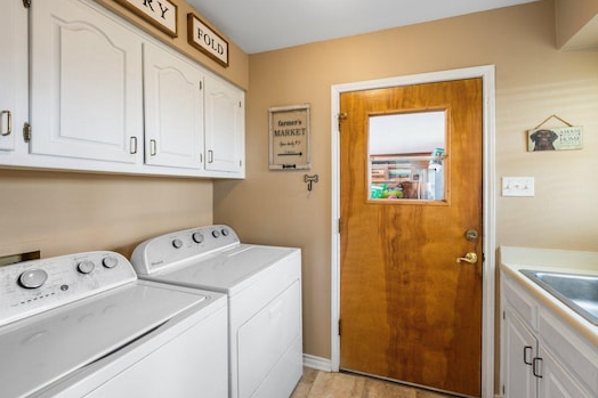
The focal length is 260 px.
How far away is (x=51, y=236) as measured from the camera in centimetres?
134

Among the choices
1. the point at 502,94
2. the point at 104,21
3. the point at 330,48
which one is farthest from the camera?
the point at 330,48

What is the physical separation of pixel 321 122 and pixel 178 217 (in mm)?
1271

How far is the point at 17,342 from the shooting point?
33.4 inches

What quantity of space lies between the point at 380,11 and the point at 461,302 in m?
1.94

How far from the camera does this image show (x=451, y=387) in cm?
160

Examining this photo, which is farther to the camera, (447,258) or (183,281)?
(447,258)

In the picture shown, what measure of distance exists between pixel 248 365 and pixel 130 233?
1.04 meters

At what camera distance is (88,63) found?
1151mm

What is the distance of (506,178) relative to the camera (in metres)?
1.44

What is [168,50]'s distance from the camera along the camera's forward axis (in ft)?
4.94

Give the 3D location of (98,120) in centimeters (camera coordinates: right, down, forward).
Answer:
(-85, -34, 119)

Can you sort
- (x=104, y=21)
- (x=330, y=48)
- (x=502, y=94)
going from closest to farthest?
(x=104, y=21) < (x=502, y=94) < (x=330, y=48)

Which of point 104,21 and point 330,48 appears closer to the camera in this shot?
point 104,21

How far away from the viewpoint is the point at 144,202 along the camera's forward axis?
1.75m

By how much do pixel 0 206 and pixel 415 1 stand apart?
230 cm

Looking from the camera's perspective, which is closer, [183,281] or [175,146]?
[183,281]

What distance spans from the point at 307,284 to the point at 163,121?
1.45 meters

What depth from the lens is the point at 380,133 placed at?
1.76 metres

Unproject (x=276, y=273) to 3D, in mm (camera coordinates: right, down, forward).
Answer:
(-117, 441, 1556)

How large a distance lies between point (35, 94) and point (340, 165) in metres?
1.52

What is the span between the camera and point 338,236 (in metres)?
1.88

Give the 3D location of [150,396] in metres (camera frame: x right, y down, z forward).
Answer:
(-0.45, 0.61, 0.85)
